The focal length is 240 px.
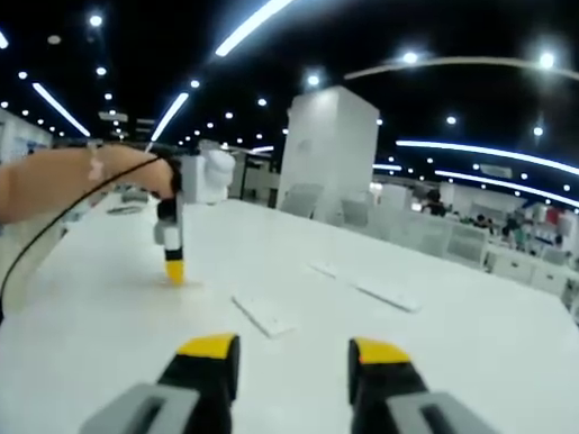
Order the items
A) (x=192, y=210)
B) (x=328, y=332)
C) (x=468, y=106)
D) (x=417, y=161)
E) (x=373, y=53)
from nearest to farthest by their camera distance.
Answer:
1. (x=328, y=332)
2. (x=192, y=210)
3. (x=373, y=53)
4. (x=468, y=106)
5. (x=417, y=161)

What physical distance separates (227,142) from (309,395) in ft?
19.842

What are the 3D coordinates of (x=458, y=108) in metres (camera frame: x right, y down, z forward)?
(2.795, -1.850, 2.885)

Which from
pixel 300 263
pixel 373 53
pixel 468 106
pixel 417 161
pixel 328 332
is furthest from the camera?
pixel 417 161

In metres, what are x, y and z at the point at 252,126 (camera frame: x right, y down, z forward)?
(-0.870, -2.136, 5.223)

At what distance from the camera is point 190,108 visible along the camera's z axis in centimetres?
442.9

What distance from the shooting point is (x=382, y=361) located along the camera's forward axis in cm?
7.7

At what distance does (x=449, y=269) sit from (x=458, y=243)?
1.404 meters

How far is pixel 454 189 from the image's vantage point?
4.840 meters

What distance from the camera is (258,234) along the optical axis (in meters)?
0.743

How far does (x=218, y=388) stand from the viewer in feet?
0.204

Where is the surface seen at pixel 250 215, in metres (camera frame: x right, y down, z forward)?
(-0.186, -0.008, 1.108)

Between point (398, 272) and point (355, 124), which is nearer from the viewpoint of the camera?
point (398, 272)

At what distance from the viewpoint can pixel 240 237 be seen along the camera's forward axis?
0.675 m

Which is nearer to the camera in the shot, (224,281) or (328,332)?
(328,332)

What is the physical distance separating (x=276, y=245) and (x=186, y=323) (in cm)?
41.5

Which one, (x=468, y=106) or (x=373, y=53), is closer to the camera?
(x=373, y=53)

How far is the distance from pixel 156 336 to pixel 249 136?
223.12 inches

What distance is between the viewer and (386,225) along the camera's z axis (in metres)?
1.187

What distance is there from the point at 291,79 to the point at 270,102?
97.0 centimetres

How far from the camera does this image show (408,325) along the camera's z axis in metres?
0.284

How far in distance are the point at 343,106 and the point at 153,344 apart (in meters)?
3.455

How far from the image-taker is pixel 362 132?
10.834ft
